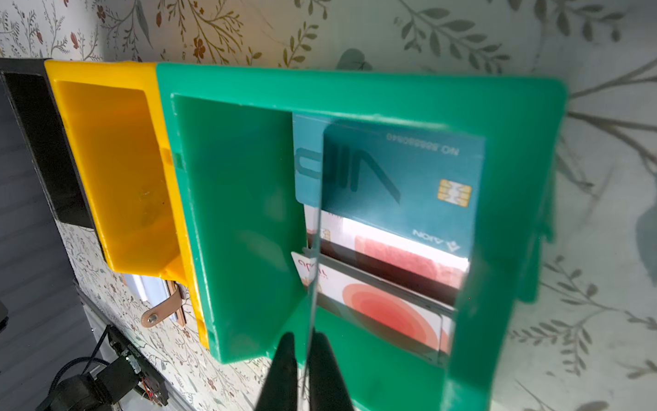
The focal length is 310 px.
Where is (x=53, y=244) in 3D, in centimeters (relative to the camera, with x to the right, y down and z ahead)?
(-64.9, 8.5, 69.5)

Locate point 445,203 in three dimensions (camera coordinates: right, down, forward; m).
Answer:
(0.048, -0.001, 0.132)

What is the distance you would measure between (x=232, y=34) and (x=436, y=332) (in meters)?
0.194

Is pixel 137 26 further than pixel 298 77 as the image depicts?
Yes

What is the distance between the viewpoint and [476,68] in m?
0.122

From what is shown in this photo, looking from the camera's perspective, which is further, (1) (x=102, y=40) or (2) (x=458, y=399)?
(1) (x=102, y=40)

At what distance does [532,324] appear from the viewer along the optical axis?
153 millimetres

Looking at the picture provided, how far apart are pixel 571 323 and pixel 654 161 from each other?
69mm

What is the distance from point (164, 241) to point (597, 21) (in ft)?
0.931

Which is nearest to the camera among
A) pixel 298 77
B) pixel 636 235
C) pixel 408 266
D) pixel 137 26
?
pixel 298 77

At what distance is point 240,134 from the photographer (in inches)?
5.29

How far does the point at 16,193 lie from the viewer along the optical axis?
611 millimetres

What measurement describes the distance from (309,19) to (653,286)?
0.173m

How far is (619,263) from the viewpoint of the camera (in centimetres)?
12.5

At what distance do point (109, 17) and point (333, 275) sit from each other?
281mm

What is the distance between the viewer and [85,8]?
26.5 centimetres

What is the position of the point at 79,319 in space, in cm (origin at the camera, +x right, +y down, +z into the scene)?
(-66.4, 28.2, 80.7)

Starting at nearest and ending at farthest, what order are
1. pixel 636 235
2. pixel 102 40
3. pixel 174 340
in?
pixel 636 235 < pixel 102 40 < pixel 174 340

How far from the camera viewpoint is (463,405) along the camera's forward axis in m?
0.088

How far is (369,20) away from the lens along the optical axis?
136mm

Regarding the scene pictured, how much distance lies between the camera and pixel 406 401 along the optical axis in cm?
17.6

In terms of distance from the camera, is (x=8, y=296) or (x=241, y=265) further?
(x=8, y=296)
